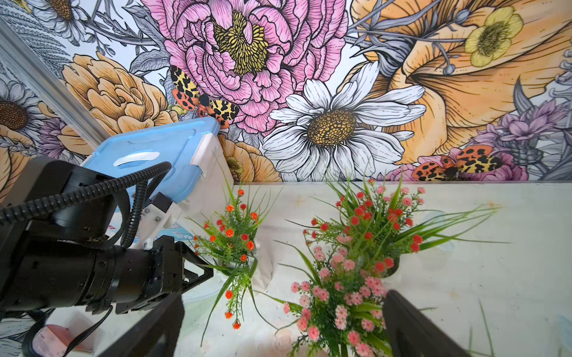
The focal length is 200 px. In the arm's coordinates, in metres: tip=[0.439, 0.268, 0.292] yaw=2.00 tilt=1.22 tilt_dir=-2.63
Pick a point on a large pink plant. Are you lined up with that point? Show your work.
Large pink plant: pixel (249, 50)
Spot straight below the gripper: (311, 340)
Error right in the image ≈ -0.057 m
Error up in the image ≈ 0.369 m
Image right, in the arm's axes = (cos(yaw), sin(yaw)) = (cos(2.00), sin(2.00)) = (-0.416, 0.909)
Image up, in the arm's axes = (-sin(yaw), cos(yaw)) = (-0.909, -0.416)
Move = error right × image right + error up × image up = -0.057 × (-0.416, 0.909) + 0.369 × (-0.909, -0.416) = (-0.312, -0.205) m
New position = tip + move = (0.439, 0.268) + (-0.312, -0.205) = (0.127, 0.063) m
Length of the move = √((-0.312)² + (-0.205)²) = 0.373 m
Lined up (within 0.02 m)? 0.373 ≥ 0.02, so no
